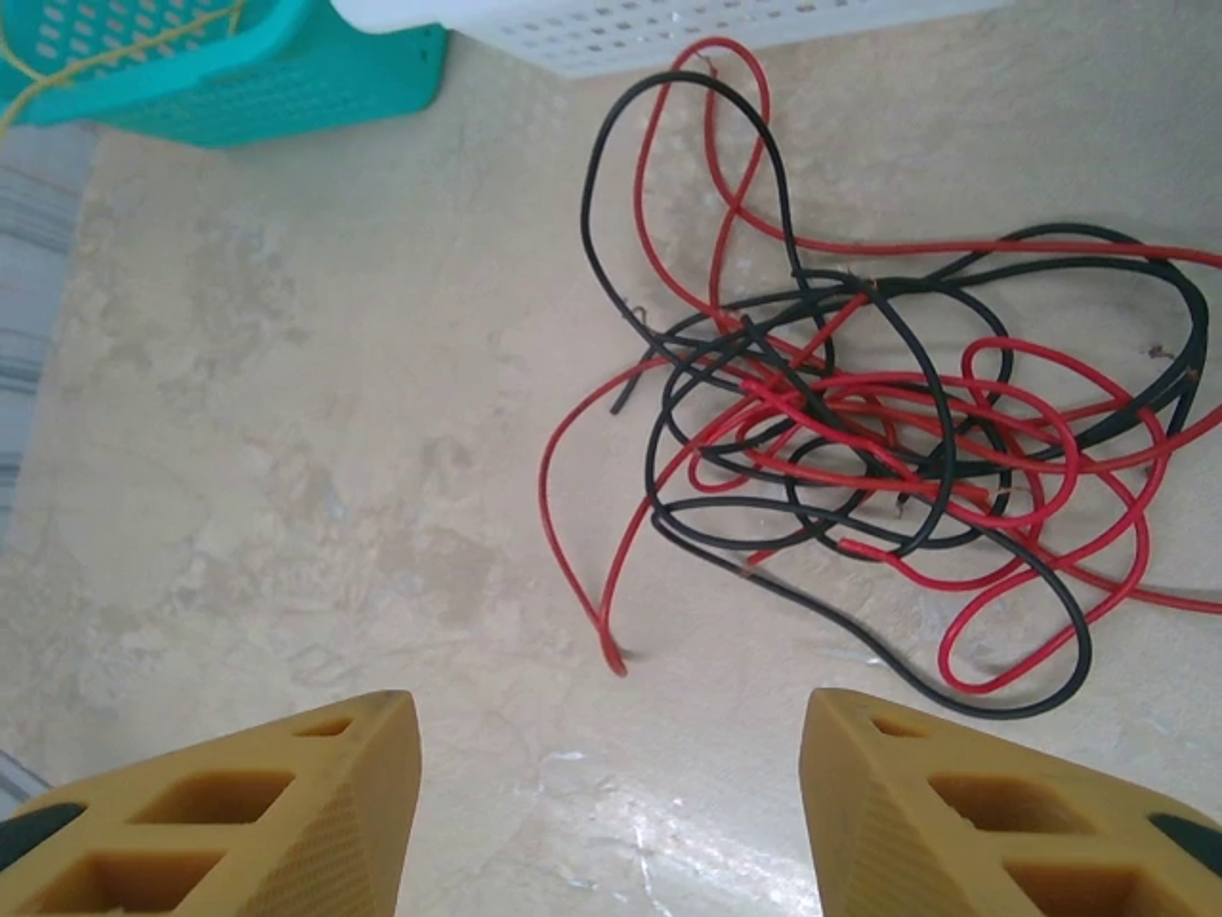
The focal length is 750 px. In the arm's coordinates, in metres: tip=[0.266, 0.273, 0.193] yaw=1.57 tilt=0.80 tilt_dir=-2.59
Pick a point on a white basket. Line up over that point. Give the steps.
White basket: pixel (566, 37)
Where the gripper would land: (874, 647)
Error right in the picture: about -0.087 m
Error up in the picture: about 0.221 m
Picture right, in the arm's axes = (cos(yaw), sin(yaw)) = (cos(1.57), sin(1.57)) = (0.001, 1.000)
Picture up, in the arm's axes = (-sin(yaw), cos(yaw)) = (-1.000, 0.001)
Move = error right * picture right + error up * picture up = -0.087 * (0.001, 1.000) + 0.221 * (-1.000, 0.001) = (-0.221, -0.087) m
Goal = tip + move = (0.266, 0.273) + (-0.221, -0.087) = (0.045, 0.186) m
Length of the move = sqrt((-0.221)^2 + (-0.087)^2) = 0.238 m
Lined up to begin with (within 0.02 m)? 0.238 >= 0.02, so no
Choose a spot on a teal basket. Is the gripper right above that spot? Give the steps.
Teal basket: pixel (294, 71)
Where the gripper would land: (874, 647)
Error right in the picture: about -0.207 m
Error up in the picture: about 0.235 m
Picture right, in the arm's axes = (cos(yaw), sin(yaw)) = (cos(1.57), sin(1.57)) = (0.001, 1.000)
Picture up, in the arm's axes = (-sin(yaw), cos(yaw)) = (-1.000, 0.001)
Move = error right * picture right + error up * picture up = -0.207 * (0.001, 1.000) + 0.235 * (-1.000, 0.001) = (-0.235, -0.207) m
Goal = tip + move = (0.266, 0.273) + (-0.235, -0.207) = (0.031, 0.066) m
Length of the move = sqrt((-0.235)^2 + (-0.207)^2) = 0.313 m
Lined up (within 0.02 m)? 0.313 >= 0.02, so no
